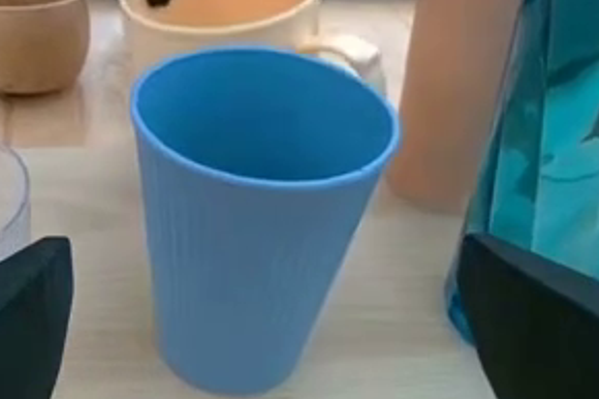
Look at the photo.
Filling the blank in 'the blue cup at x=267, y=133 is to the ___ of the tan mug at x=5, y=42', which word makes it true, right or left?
right

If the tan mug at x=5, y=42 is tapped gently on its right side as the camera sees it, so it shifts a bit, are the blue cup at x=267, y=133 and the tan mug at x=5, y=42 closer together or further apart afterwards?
further apart

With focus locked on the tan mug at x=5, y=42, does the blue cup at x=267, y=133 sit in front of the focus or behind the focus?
in front of the focus

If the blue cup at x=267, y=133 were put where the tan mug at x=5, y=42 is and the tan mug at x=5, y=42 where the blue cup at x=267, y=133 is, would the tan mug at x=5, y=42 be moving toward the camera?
yes

